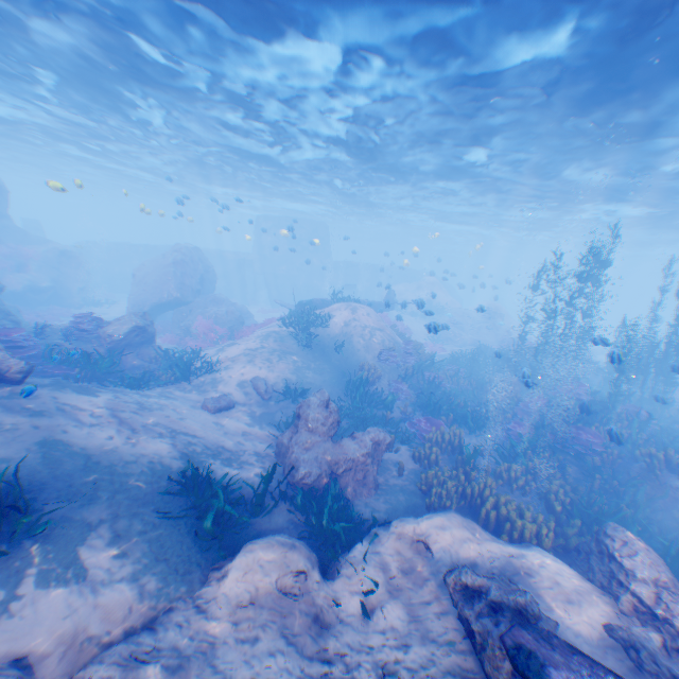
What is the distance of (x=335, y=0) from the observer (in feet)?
30.0

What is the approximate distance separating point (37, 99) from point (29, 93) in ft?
2.02

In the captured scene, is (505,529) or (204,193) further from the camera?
(204,193)

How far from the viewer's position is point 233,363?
1477cm

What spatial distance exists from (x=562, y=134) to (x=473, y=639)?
61.7ft

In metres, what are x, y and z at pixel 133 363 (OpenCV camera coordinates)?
(-8.86, 1.02, 14.57)

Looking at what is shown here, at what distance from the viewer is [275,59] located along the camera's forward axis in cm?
1221

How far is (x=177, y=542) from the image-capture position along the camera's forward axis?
5984 millimetres

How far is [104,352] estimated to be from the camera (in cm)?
1357

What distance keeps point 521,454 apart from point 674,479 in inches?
152

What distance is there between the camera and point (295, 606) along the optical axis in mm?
5344

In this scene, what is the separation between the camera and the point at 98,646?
439 centimetres

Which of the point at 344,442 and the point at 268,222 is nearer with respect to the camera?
the point at 344,442

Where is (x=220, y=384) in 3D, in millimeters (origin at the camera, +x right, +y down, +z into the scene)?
(-4809, 1817, 13680)

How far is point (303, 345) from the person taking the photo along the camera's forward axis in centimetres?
1606

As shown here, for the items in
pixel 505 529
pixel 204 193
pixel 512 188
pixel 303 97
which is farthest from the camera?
pixel 204 193

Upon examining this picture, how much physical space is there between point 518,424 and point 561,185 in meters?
18.2

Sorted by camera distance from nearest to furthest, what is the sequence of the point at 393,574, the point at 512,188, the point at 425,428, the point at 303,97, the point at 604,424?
the point at 393,574 → the point at 425,428 → the point at 604,424 → the point at 303,97 → the point at 512,188

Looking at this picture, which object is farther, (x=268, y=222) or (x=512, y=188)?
(x=268, y=222)

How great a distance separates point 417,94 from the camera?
13391 millimetres

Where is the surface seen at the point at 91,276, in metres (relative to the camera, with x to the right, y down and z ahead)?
(-26.95, -6.87, 36.94)

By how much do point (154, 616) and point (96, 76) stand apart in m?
20.6

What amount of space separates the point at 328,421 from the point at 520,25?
1203cm
